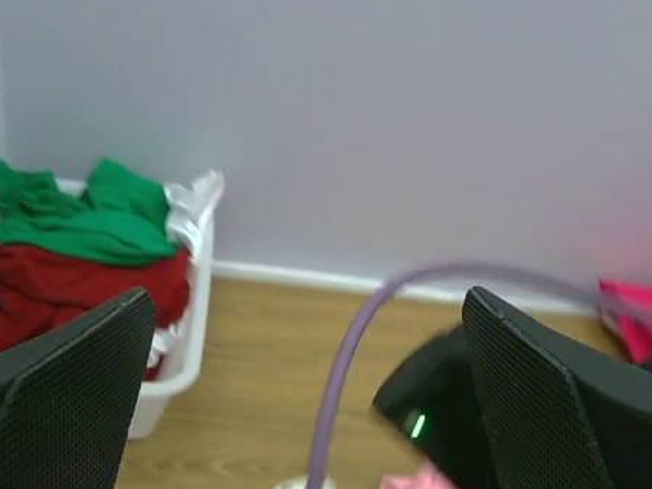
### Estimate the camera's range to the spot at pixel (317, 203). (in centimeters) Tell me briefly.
The spot at pixel (317, 203) sits about 78.6 centimetres away.

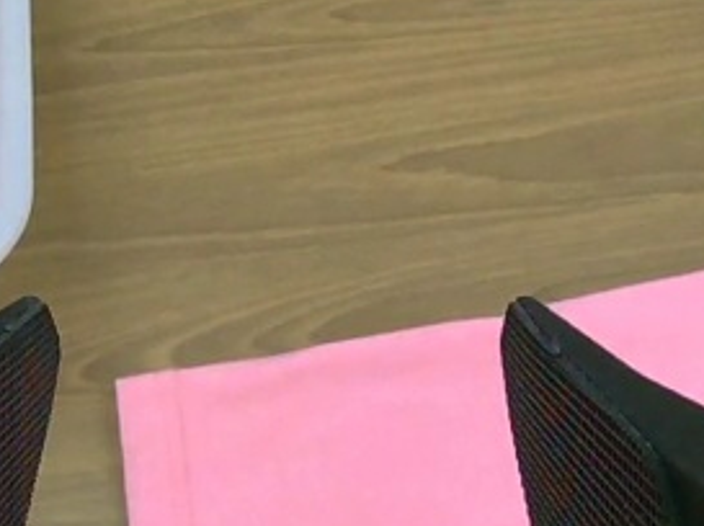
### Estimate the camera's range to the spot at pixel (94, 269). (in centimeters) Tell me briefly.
The spot at pixel (94, 269) sits about 42.4 centimetres away.

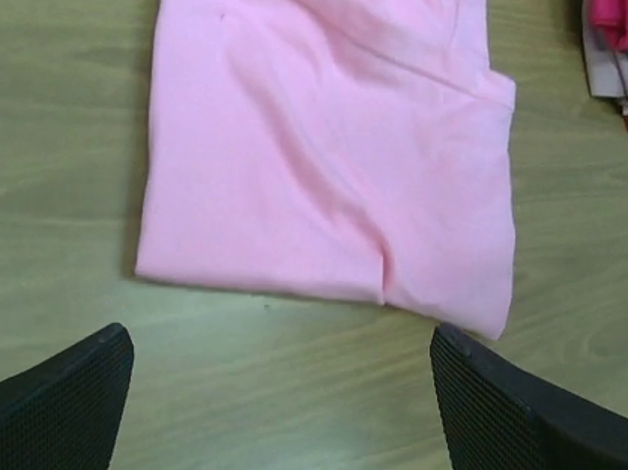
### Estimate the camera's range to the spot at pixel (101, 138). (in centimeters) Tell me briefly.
The spot at pixel (101, 138) sits about 29.7 centimetres away.

